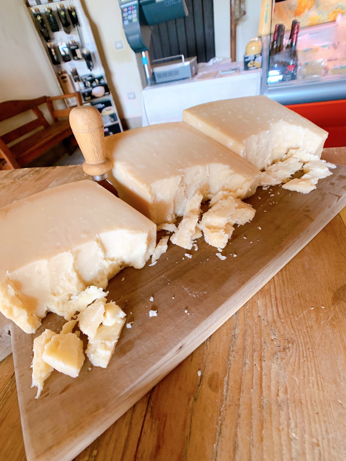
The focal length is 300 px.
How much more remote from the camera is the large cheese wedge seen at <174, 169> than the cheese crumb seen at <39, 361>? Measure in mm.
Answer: Approximately 129 millimetres.
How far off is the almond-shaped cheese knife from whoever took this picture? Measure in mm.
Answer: Roughly 374 millimetres.
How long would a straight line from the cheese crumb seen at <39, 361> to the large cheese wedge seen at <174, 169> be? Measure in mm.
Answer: Around 278 millimetres.
